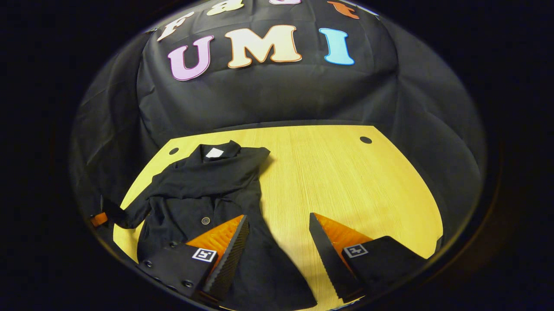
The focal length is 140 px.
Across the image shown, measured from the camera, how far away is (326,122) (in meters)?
0.699

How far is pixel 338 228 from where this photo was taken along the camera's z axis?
104 millimetres

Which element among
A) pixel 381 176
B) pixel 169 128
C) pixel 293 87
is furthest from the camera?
pixel 169 128

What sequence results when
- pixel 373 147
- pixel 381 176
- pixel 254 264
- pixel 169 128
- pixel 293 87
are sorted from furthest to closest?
1. pixel 169 128
2. pixel 293 87
3. pixel 373 147
4. pixel 381 176
5. pixel 254 264

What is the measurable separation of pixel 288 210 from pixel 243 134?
16.03 inches

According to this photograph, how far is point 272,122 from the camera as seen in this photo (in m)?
0.707

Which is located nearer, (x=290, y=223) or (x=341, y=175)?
(x=290, y=223)

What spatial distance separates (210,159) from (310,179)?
28.5 cm

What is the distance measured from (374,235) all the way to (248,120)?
0.744 meters

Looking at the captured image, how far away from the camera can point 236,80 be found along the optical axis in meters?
0.544

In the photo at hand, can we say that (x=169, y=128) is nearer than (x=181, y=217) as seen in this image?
No

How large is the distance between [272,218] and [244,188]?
3.82 inches

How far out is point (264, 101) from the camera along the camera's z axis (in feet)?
2.055

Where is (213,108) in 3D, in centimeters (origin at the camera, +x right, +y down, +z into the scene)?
(-31.5, -36.4, 64.1)

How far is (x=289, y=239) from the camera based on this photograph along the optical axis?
23.8 centimetres

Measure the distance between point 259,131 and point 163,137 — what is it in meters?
0.722

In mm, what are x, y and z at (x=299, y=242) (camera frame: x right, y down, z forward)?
(48, 156, 232)

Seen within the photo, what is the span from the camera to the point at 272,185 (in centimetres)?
34.6

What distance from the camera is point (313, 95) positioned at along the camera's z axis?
0.599 meters

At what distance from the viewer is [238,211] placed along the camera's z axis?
0.283m

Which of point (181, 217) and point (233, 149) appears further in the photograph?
point (233, 149)

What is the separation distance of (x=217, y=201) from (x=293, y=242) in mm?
193

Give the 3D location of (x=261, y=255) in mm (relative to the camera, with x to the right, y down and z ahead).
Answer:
(-22, 176, 212)
